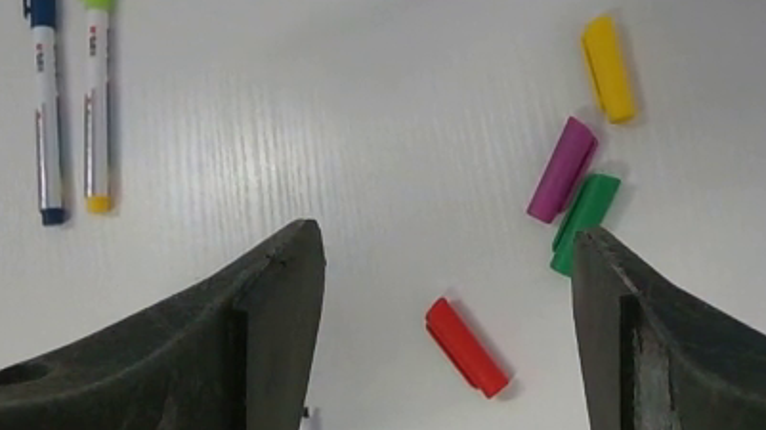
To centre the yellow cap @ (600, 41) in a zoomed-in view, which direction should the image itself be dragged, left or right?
left

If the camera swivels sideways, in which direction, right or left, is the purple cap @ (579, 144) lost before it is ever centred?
left

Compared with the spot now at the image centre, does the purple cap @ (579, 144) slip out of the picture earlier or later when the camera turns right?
later

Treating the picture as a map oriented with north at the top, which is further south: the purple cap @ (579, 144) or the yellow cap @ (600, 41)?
the purple cap

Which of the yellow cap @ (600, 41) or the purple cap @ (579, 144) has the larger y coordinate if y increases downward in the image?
the purple cap

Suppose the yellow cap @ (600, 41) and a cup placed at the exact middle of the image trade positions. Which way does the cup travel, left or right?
right

